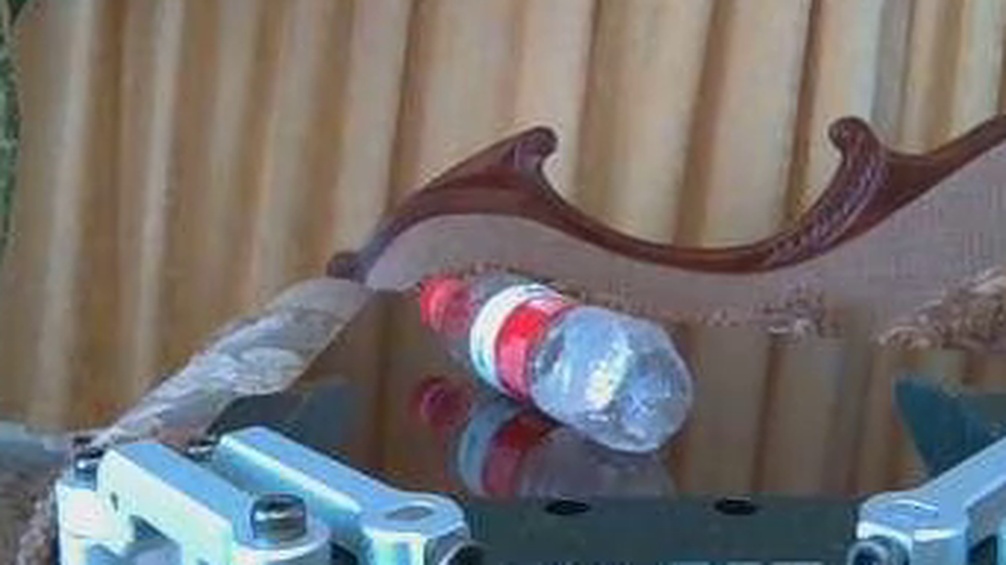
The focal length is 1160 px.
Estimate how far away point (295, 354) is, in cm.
148.2
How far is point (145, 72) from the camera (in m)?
2.544
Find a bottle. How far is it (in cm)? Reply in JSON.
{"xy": [604, 372], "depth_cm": 56.7}
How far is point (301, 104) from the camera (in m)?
2.578
